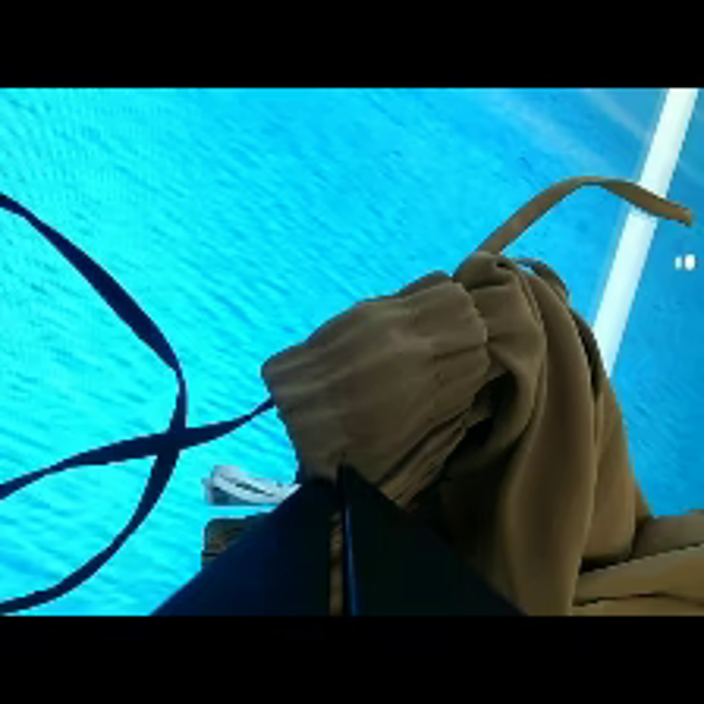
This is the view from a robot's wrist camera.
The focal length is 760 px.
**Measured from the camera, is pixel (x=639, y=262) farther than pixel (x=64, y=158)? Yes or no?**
Yes.

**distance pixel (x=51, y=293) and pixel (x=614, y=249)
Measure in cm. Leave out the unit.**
29.1

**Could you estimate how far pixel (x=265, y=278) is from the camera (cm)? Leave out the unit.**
32.4

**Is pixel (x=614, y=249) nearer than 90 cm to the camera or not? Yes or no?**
Yes.

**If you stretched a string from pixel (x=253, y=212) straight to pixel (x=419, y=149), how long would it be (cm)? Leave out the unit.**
9.1

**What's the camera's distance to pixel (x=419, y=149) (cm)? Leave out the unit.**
35.6

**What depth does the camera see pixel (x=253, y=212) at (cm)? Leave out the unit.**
32.0

